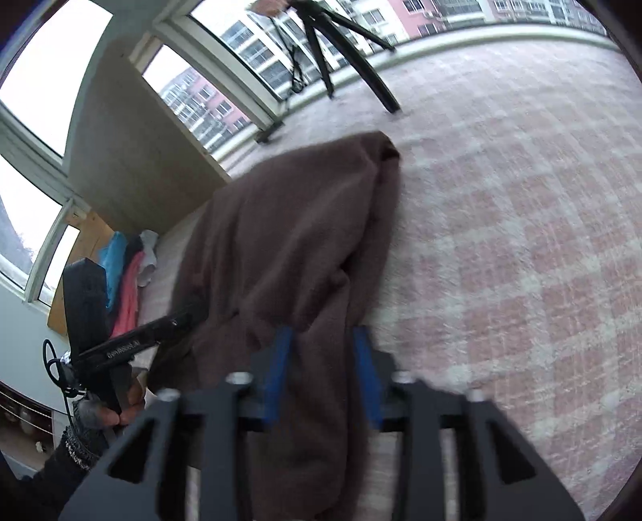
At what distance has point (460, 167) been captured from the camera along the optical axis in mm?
158

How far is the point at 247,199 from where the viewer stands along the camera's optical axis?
0.651 feet

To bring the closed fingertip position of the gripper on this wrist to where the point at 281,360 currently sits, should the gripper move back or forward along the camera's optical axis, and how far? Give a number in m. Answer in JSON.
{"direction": "back", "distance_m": 0.034}

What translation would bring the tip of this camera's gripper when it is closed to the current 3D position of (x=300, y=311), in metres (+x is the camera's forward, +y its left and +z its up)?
(0.016, 0.013, 0.011)

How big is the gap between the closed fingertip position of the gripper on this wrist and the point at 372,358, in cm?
4.1

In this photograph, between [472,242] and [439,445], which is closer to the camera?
[439,445]

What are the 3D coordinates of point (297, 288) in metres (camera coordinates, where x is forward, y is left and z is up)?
(0.152, 0.014, -0.013)

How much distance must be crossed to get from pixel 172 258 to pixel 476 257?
46.1cm

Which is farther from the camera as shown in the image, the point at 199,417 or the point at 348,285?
the point at 348,285

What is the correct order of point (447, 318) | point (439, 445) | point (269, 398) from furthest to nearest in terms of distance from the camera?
point (447, 318), point (269, 398), point (439, 445)

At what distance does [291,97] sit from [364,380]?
480 mm

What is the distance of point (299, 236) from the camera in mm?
158

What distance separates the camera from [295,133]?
0.34 metres

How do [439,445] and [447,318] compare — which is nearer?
[439,445]

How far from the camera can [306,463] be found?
10.8cm

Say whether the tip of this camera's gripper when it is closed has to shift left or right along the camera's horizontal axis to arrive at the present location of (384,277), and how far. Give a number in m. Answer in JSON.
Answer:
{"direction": "right", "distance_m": 0.042}

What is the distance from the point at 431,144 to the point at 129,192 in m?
0.62

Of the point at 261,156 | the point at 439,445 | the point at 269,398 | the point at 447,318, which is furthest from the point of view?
the point at 261,156

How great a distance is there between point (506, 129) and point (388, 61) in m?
0.27

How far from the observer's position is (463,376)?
105mm

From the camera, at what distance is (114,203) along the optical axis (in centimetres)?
48.4

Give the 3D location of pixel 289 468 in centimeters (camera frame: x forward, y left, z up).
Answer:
(10.9, 1.8, -11.9)

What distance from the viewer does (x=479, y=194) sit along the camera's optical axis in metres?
0.14

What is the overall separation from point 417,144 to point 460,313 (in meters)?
0.16

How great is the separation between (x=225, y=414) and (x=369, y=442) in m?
0.10

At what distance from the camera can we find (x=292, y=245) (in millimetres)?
159

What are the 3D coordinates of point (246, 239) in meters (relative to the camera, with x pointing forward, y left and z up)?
(0.185, 0.057, 0.021)
